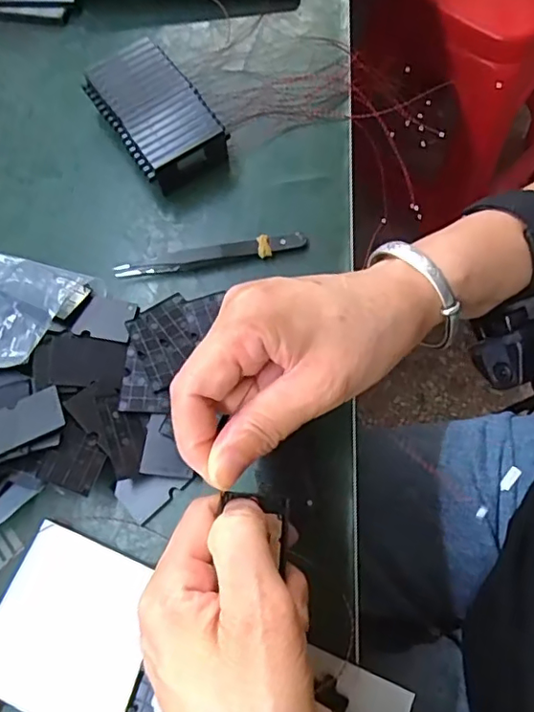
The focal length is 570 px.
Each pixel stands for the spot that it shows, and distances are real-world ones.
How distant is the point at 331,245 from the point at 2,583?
265 millimetres

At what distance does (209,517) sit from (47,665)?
0.404 feet

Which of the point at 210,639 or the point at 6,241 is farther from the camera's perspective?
the point at 6,241

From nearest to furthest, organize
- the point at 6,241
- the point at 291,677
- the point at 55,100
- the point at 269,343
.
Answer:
the point at 291,677 → the point at 269,343 → the point at 6,241 → the point at 55,100

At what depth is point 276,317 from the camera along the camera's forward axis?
0.23 meters

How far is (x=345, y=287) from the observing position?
0.24 meters

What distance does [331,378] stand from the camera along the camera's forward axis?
0.23 meters

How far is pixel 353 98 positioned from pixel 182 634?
1.126 ft

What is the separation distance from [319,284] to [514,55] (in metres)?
0.77

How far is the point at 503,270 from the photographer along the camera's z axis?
0.891ft

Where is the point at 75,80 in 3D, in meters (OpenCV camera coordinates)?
(-0.139, -0.199, 0.408)

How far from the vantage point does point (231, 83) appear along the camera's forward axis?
15.46 inches

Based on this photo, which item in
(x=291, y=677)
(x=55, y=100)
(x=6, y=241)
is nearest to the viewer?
(x=291, y=677)

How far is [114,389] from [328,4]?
321 mm

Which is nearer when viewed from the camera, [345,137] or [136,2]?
[345,137]

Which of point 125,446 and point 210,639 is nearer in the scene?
point 210,639

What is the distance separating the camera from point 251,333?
22.8cm

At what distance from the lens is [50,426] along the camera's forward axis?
0.955 ft

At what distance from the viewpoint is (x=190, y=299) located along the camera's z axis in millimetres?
343

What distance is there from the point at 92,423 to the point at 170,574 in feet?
0.38

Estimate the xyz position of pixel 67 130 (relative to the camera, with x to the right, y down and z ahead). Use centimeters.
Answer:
(-14.0, -15.8, 39.6)

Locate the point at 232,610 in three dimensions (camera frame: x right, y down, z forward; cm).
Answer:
(-1.2, 8.9, 19.9)

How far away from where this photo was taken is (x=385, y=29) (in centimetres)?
108.7
